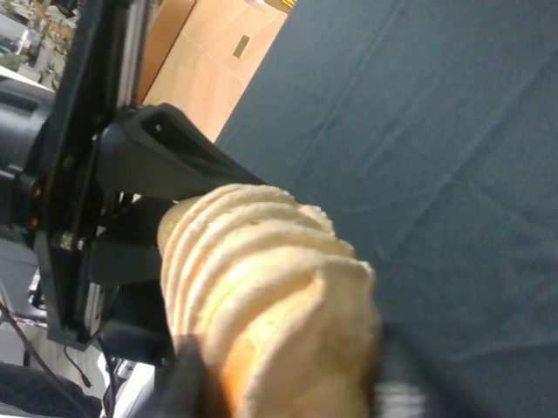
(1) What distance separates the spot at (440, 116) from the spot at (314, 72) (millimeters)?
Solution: About 216 mm.
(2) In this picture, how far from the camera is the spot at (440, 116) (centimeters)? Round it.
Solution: About 43 cm.
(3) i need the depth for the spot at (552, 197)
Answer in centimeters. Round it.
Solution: About 34 cm.
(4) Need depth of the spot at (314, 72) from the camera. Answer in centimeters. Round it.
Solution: About 61 cm.
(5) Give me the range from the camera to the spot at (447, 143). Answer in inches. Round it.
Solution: About 16 in.
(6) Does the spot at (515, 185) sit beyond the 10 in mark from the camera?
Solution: Yes.
